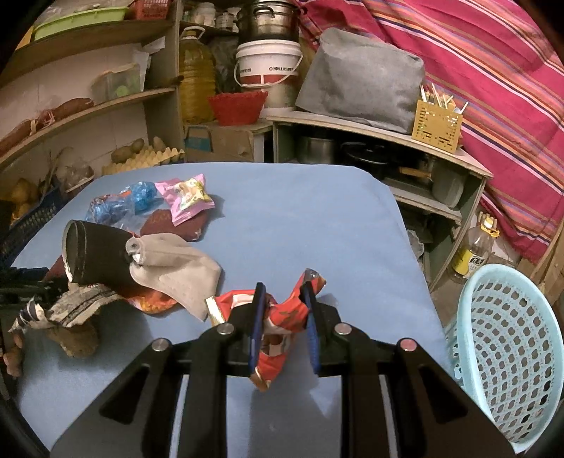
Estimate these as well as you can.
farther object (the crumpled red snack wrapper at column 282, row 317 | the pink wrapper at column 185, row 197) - The pink wrapper.
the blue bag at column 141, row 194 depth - 281 mm.
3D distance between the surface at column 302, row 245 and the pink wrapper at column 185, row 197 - 162 mm.
